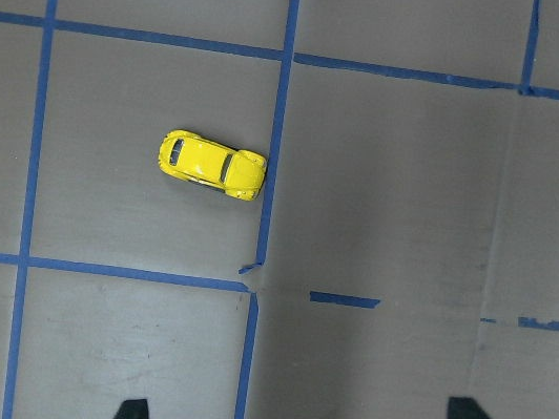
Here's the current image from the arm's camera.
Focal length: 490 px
> Please tell me the depth of point (x=251, y=322) as seen from the camera. (in centimeters) Use a full sentence.
Along the camera's viewing axis, point (x=251, y=322) is 50.7 centimeters out.
> How far off is point (x=262, y=307) from whoever took this picture (centimeters)? Use a full sentence.
Point (x=262, y=307) sits 50.7 centimeters from the camera.
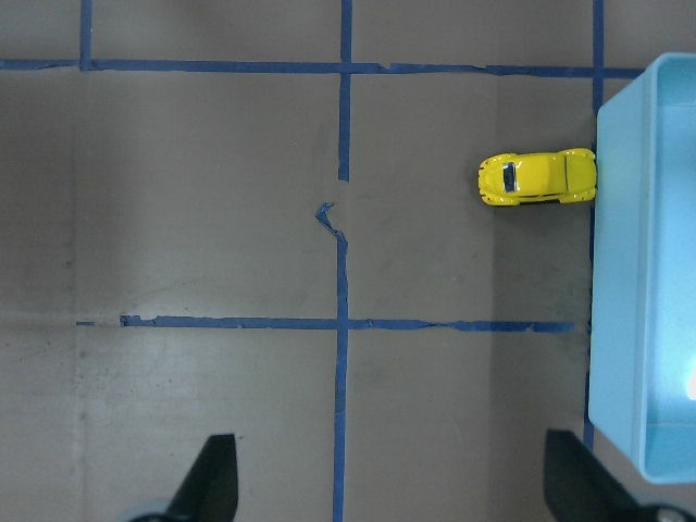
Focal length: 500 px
> Please tell me the depth of point (x=562, y=23) as seen from the camera. (in centimeters) Use a full sentence.
Along the camera's viewing axis, point (x=562, y=23) is 47.0 centimeters out.
> How far off is point (x=456, y=72) from whoever took this picture (centimeters)? Use a full sentence.
Point (x=456, y=72) sits 47.1 centimeters from the camera.
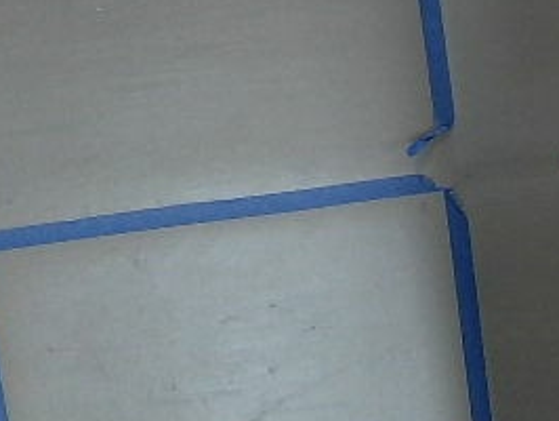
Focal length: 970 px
> Please tell me the depth of point (x=553, y=38) as seen from the camera. (in centimeters) Use a full sentence.
Along the camera's viewing axis, point (x=553, y=38) is 45.4 centimeters out.
> How far off is point (x=330, y=390) from whoever took this picture (centimeters)? Use a full sentence.
Point (x=330, y=390) sits 50.0 centimeters from the camera.
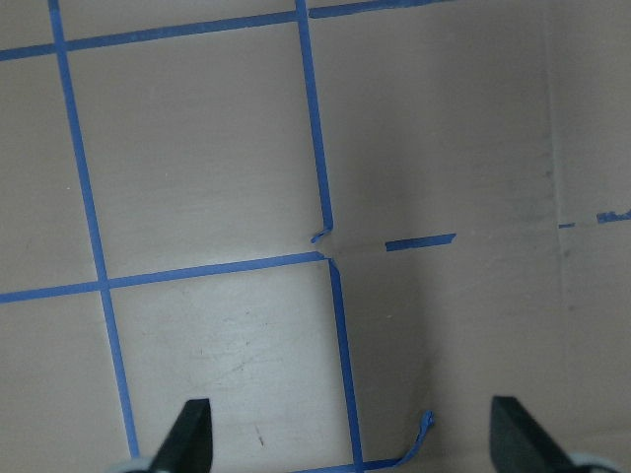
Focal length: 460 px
> Please tell me the depth of point (x=220, y=46) as seen from the camera. (in centimeters) Use a full sentence.
Along the camera's viewing axis, point (x=220, y=46) is 45.5 centimeters out.
> How far off is point (x=602, y=337) from whoever took this picture (centimeters)? Use a full sentence.
Point (x=602, y=337) sits 49.3 centimeters from the camera.
